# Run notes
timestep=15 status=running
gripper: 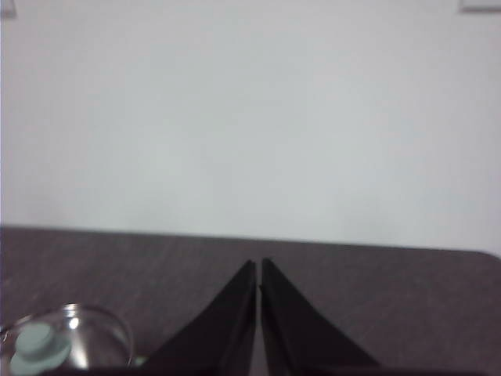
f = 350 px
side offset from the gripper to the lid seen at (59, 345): 181 millimetres to the left
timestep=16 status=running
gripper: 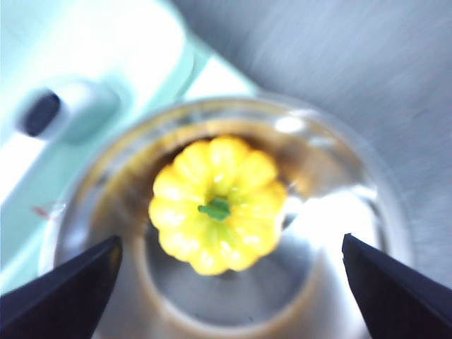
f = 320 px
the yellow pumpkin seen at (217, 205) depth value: 167 millimetres
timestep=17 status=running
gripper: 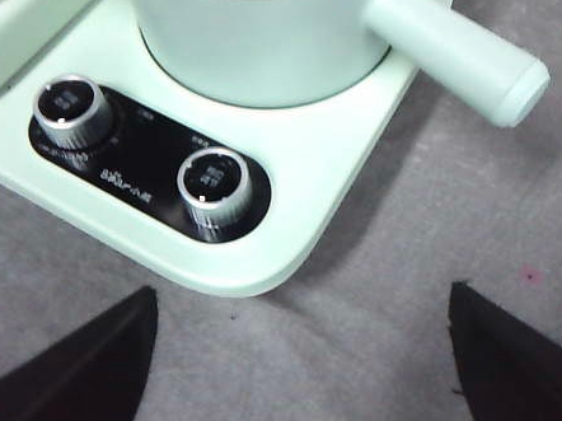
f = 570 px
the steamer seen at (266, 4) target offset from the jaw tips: 15 millimetres to the left; 48 millimetres up; 144 millimetres forward
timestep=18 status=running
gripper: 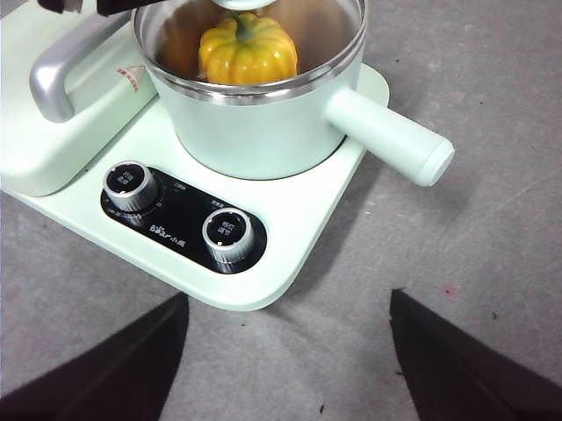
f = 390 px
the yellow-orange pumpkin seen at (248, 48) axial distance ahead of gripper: 228 millimetres
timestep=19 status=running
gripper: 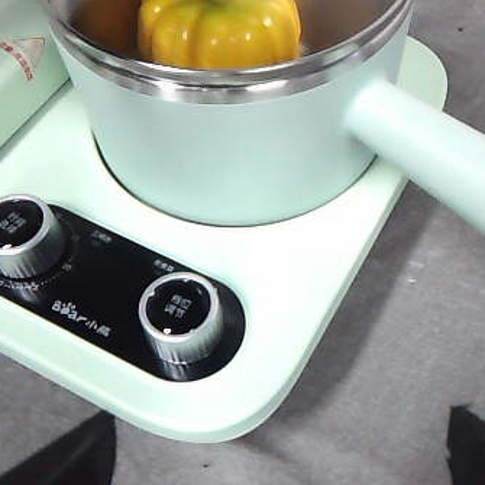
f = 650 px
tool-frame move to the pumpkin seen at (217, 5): 29 millimetres to the left; 79 millimetres up; 230 millimetres forward
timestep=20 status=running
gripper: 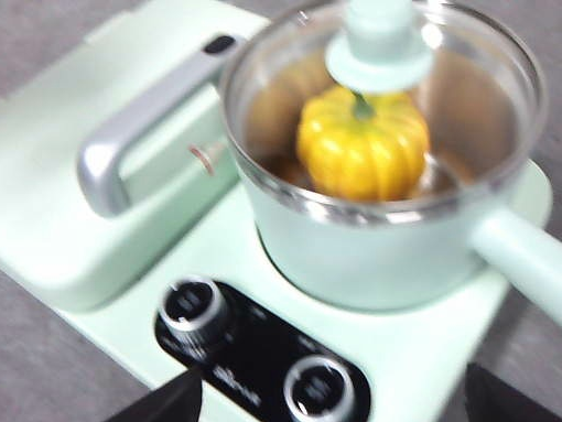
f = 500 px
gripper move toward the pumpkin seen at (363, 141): 17 millimetres to the right; 34 millimetres up; 185 millimetres forward
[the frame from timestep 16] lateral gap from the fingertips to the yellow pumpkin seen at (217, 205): 8 millimetres to the left
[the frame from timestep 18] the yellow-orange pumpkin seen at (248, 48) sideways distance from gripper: 31 millimetres to the left
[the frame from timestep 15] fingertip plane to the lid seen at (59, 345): 145 millimetres
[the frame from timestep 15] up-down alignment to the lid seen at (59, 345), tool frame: 179 millimetres down
